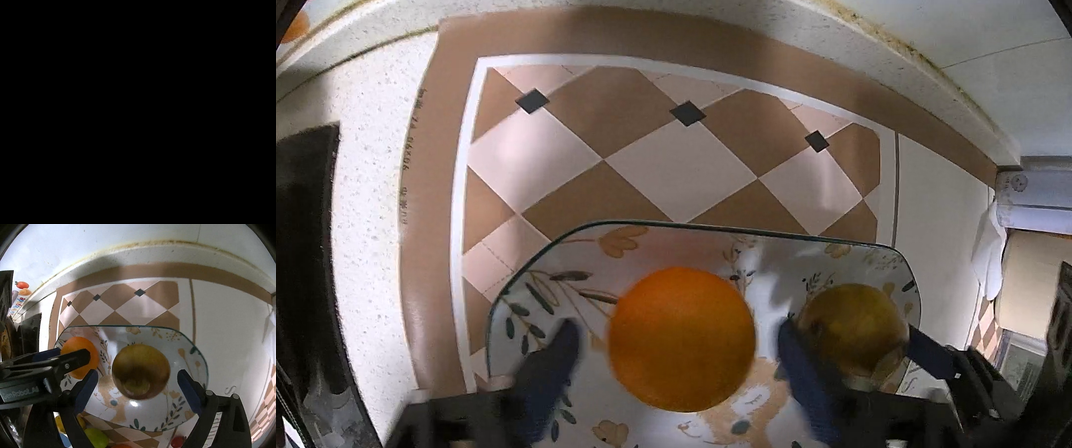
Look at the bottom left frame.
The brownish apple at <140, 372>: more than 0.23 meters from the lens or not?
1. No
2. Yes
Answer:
1. No
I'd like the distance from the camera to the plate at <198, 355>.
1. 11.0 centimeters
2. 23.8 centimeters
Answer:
1. 11.0 centimeters
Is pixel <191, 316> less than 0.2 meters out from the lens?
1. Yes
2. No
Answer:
1. Yes
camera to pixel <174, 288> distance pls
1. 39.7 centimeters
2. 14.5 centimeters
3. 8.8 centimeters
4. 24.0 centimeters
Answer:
2. 14.5 centimeters
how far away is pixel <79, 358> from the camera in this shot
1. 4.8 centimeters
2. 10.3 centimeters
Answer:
2. 10.3 centimeters
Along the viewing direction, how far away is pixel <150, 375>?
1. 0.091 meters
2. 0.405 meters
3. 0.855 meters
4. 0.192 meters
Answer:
1. 0.091 meters
